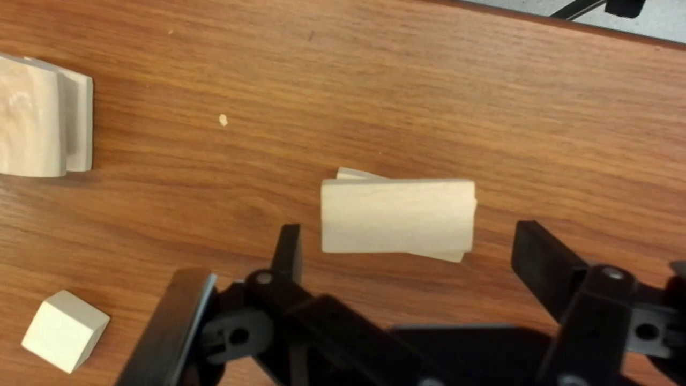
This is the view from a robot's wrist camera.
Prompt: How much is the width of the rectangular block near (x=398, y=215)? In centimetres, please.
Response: 3.2cm

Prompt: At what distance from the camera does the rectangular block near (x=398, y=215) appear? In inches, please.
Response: 6.9in

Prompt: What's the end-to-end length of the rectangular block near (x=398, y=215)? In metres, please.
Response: 0.067m

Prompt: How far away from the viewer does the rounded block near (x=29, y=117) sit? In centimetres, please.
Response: 17.8cm

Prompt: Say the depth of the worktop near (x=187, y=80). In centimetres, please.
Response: 20.0cm

